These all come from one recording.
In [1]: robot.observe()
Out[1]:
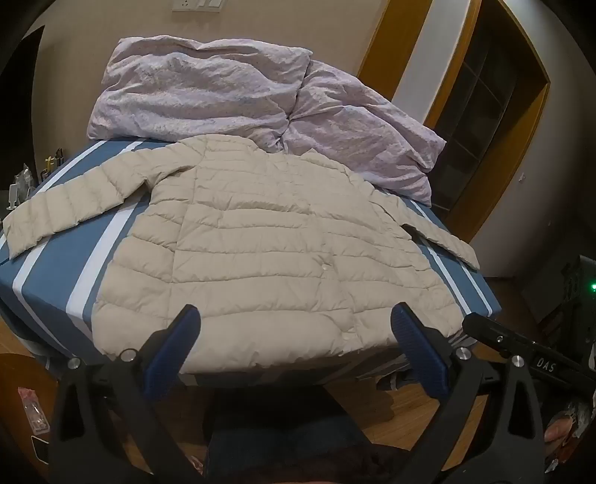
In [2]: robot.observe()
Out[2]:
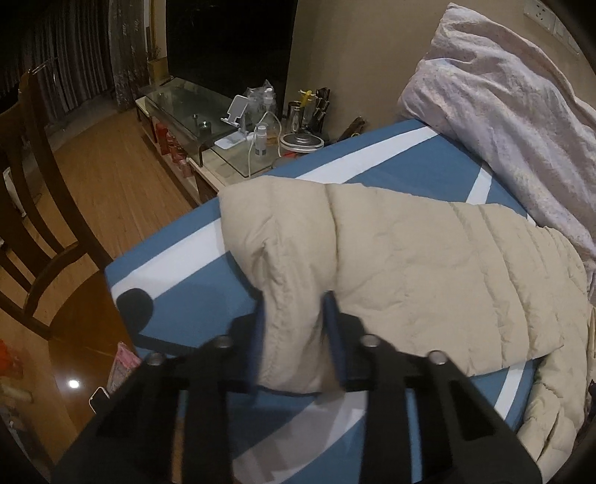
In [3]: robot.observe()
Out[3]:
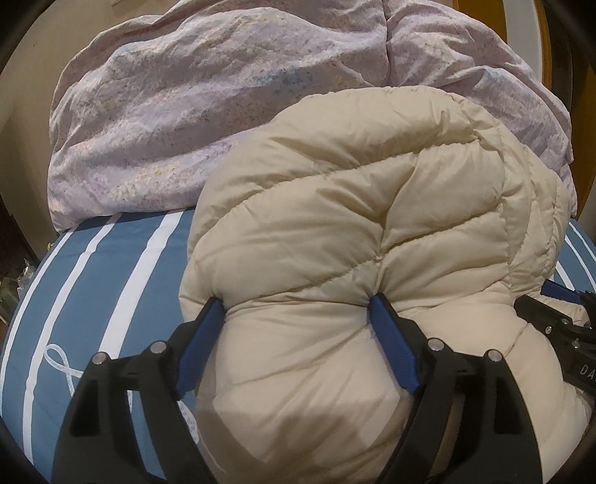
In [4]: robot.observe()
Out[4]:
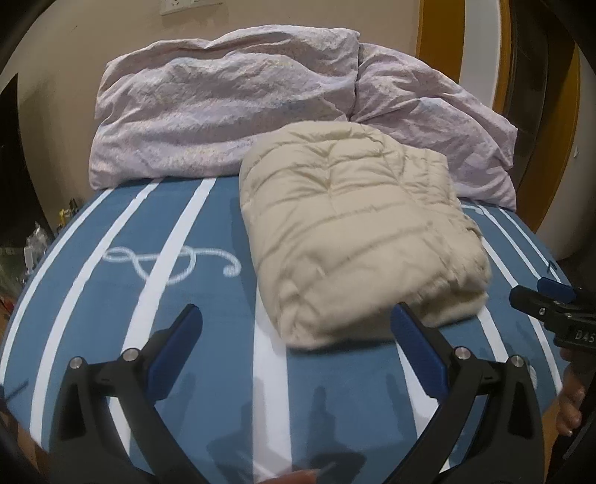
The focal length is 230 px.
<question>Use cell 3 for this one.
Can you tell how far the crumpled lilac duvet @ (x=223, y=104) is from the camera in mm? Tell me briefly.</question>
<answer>The crumpled lilac duvet @ (x=223, y=104) sits 218 mm from the camera.</answer>
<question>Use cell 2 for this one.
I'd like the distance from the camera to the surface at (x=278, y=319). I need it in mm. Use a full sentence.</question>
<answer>Along the camera's viewing axis, the surface at (x=278, y=319) is 103 mm out.</answer>
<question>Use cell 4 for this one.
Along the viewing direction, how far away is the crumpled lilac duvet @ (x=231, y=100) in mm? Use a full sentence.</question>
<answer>The z-distance from the camera to the crumpled lilac duvet @ (x=231, y=100) is 372 mm.</answer>
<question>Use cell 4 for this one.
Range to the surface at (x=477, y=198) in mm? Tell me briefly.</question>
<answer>The surface at (x=477, y=198) is at a depth of 461 mm.</answer>
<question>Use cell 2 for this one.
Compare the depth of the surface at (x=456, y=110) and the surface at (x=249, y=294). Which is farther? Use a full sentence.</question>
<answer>Looking at the surface at (x=456, y=110) and the surface at (x=249, y=294), the one further back is the surface at (x=456, y=110).</answer>
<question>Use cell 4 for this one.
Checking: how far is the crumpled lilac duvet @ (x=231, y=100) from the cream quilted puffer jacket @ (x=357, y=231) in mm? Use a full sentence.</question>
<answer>A string stretched from the crumpled lilac duvet @ (x=231, y=100) to the cream quilted puffer jacket @ (x=357, y=231) would measure 376 mm.</answer>
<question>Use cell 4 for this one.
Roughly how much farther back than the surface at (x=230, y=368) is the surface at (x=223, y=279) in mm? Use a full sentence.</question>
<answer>The front-to-back separation from the surface at (x=230, y=368) back to the surface at (x=223, y=279) is 74 mm.</answer>
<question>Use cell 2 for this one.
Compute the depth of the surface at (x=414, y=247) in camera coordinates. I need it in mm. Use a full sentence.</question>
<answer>Measured from the camera, the surface at (x=414, y=247) is 148 mm away.</answer>
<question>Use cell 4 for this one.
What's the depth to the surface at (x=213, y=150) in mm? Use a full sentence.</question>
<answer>Measured from the camera, the surface at (x=213, y=150) is 405 mm away.</answer>
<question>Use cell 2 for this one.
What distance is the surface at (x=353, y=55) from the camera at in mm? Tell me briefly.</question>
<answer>The camera depth at the surface at (x=353, y=55) is 495 mm.</answer>
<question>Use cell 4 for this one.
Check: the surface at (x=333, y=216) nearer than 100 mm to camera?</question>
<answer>No</answer>
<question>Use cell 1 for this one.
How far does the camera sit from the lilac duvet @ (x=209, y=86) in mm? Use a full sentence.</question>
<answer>The z-distance from the camera to the lilac duvet @ (x=209, y=86) is 484 mm.</answer>
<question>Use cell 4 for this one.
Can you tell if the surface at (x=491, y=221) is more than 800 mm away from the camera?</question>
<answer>No</answer>
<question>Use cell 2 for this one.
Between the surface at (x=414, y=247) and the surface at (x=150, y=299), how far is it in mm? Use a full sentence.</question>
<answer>The surface at (x=414, y=247) lies at a distance from the surface at (x=150, y=299) of about 179 mm.</answer>
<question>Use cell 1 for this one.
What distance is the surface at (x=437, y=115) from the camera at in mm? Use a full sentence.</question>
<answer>Measured from the camera, the surface at (x=437, y=115) is 738 mm away.</answer>
